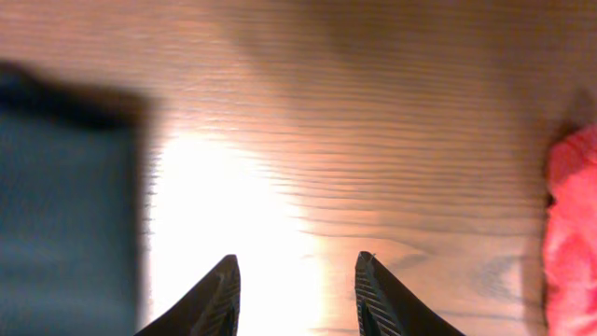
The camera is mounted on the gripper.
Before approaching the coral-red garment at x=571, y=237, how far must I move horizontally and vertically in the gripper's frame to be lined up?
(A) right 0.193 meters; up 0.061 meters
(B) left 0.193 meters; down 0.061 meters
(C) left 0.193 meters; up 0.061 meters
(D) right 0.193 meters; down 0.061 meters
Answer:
D
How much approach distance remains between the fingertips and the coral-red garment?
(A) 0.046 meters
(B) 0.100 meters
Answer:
B
